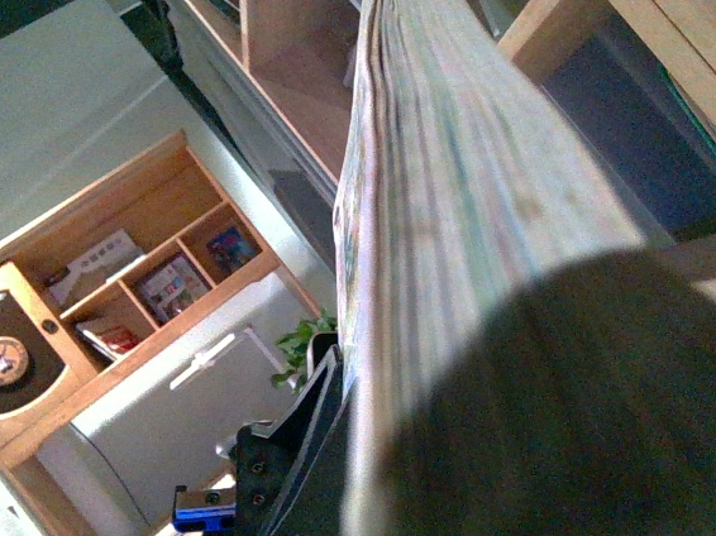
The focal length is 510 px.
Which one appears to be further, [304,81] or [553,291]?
[304,81]

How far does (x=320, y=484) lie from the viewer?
0.07 meters

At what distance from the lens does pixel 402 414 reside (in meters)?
0.09

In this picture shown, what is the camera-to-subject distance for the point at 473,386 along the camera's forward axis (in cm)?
9.5

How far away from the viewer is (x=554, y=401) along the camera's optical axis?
0.09 meters

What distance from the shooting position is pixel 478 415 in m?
0.09

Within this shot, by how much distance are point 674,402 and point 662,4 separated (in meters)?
0.27

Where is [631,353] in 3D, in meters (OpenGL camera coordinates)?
(0.053, -0.017, -0.098)

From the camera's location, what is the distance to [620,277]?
4.05 inches

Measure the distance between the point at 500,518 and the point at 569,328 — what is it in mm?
49

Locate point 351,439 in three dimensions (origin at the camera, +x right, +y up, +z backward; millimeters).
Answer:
(-1, -27, -78)

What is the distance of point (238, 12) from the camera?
76.5 cm

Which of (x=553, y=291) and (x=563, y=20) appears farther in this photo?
(x=563, y=20)

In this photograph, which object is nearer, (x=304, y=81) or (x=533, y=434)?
(x=533, y=434)

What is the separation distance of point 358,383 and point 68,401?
1.88 metres

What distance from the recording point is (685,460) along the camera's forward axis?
0.294 feet

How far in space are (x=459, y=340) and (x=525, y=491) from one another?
29 millimetres

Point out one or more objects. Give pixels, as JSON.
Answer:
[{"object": "book", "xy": [450, 188]}, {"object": "green plant", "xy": [302, 347]}]
